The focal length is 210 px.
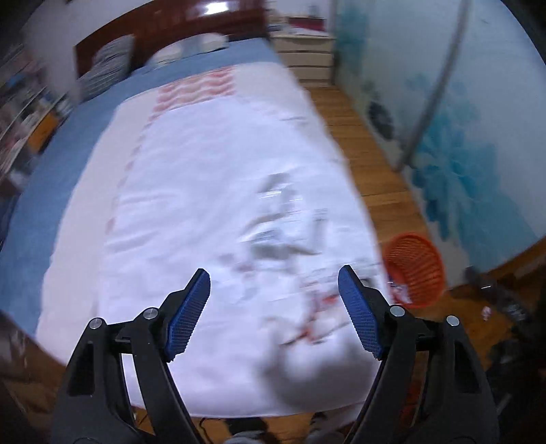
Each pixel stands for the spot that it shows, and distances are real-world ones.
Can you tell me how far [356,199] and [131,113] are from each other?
0.848m

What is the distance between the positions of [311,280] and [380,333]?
219mm

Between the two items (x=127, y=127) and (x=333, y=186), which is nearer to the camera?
(x=333, y=186)

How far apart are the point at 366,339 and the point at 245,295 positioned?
21.9 cm

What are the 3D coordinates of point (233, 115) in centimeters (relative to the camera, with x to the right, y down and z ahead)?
(-10.2, -28.3, 50.2)

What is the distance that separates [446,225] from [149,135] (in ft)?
3.823

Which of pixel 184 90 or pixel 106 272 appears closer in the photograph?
pixel 106 272

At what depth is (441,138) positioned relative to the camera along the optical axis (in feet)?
1.952

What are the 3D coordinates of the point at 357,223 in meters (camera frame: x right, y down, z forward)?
(0.146, 0.004, 0.337)

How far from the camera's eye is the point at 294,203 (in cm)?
34.9

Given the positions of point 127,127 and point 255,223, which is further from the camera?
point 127,127

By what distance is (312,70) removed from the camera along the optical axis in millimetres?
1251

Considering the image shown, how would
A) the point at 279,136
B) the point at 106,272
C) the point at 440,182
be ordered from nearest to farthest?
the point at 106,272 → the point at 279,136 → the point at 440,182

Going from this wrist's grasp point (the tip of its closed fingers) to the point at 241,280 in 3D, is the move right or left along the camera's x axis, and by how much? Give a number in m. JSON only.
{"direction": "left", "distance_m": 0.042}

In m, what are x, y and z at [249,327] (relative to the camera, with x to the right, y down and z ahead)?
(-0.028, 0.137, 0.244)

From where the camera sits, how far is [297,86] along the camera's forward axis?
0.620 m

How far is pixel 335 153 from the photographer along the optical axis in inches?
16.86

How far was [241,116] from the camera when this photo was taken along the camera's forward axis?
19.29 inches

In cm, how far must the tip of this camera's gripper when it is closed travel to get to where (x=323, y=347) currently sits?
17.4

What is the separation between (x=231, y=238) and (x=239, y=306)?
11.0 cm

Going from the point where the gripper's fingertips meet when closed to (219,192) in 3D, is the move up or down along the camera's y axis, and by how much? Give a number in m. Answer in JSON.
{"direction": "up", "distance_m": 0.089}

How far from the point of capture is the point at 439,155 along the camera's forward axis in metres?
0.641

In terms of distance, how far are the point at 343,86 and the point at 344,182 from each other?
4.551 feet

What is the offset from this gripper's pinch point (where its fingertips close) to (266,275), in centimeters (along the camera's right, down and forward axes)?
(-0.7, 4.0, 15.6)

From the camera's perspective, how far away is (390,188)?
3.073 feet

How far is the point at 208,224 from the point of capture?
0.347m

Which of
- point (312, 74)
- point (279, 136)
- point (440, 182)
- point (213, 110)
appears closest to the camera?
point (279, 136)
